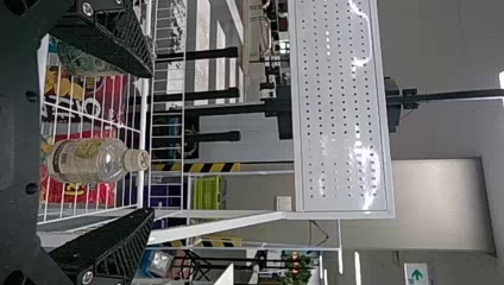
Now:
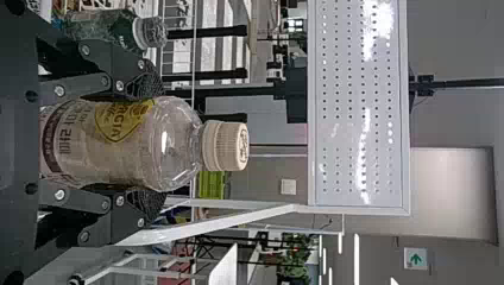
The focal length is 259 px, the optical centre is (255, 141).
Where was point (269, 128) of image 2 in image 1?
[262, 146]
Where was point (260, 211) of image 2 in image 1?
[250, 218]
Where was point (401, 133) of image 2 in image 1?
[381, 141]
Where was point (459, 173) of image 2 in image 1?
[451, 184]
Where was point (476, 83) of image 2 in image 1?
[457, 95]
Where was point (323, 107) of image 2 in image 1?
[307, 117]
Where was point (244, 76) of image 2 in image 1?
[237, 95]
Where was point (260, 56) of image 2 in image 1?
[253, 77]
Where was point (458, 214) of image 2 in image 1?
[453, 225]
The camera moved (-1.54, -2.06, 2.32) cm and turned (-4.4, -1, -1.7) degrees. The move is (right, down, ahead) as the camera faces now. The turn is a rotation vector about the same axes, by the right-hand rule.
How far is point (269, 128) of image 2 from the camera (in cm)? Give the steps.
Match in image 1: (262, 146)
Lens distortion: small
Corrected for the turn = (262, 146) rotated by (4.4, 1, 1.7) degrees = (267, 126)
Disparity in x = 267 − 269 = -2 px, too small to triangulate
Estimated depth ≈ 223.4 cm
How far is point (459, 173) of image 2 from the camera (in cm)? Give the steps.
Match in image 1: (451, 184)
Lens distortion: small
Corrected for the turn = (451, 184) rotated by (4.4, 1, 1.7) degrees = (455, 170)
Disparity in x = 455 − 459 = -4 px, too small to triangulate
Estimated depth ≈ 193.2 cm
